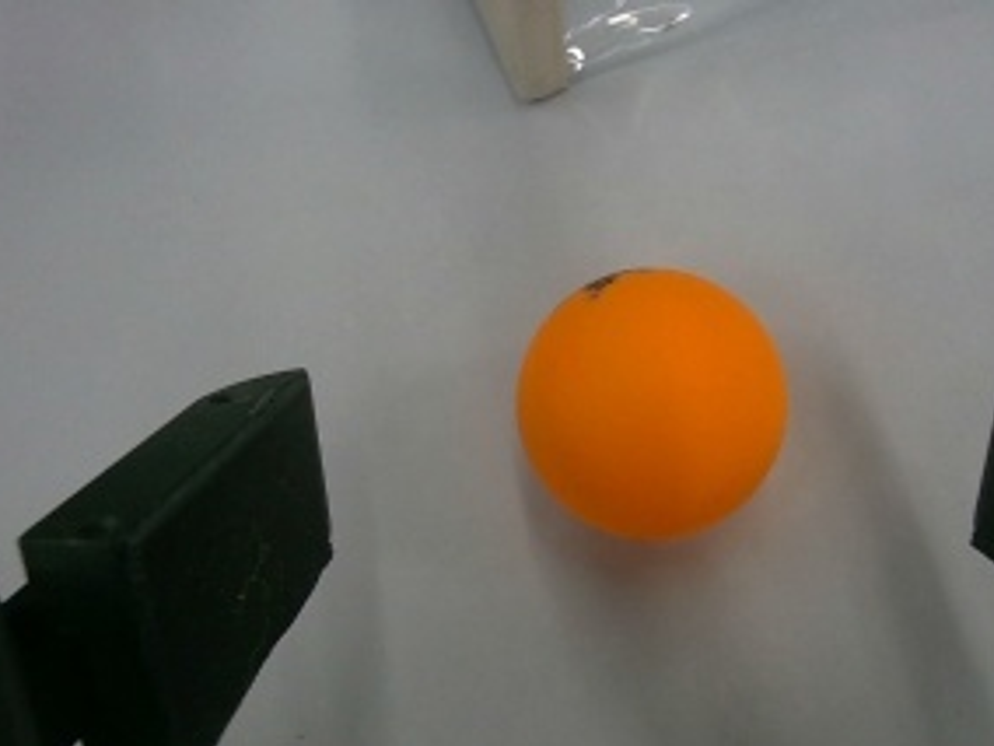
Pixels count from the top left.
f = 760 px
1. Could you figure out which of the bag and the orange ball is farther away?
the bag
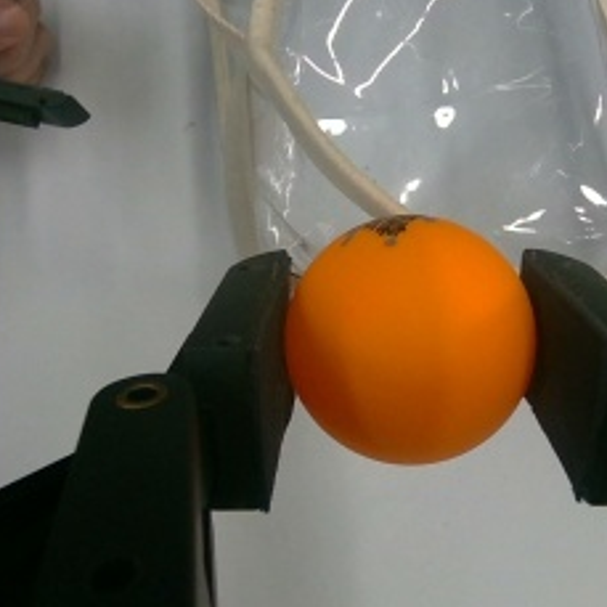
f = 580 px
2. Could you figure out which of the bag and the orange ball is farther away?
the bag
